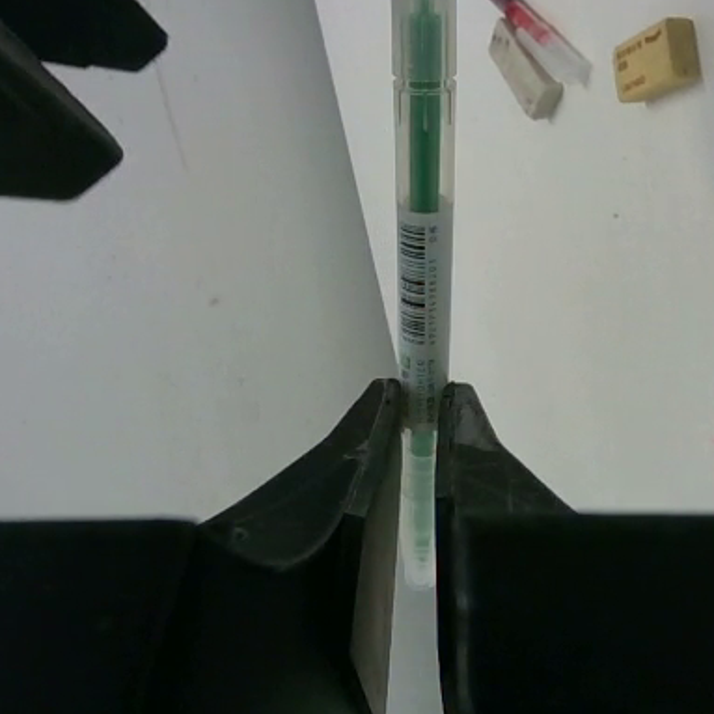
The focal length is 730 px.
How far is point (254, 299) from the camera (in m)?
0.673
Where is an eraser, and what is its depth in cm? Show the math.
Position in the image: (657, 64)
Endpoints: (615, 67), (698, 53)
Span in pixels = sqrt((698 - 615)^2 + (67 - 53)^2) = 84 px
Physical span ≈ 3.2 cm
Depth = focal length * physical span / span in pixels = 730 * 3.2 / 84 = 27.8 cm
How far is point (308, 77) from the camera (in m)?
0.733
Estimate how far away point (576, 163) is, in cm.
33.6
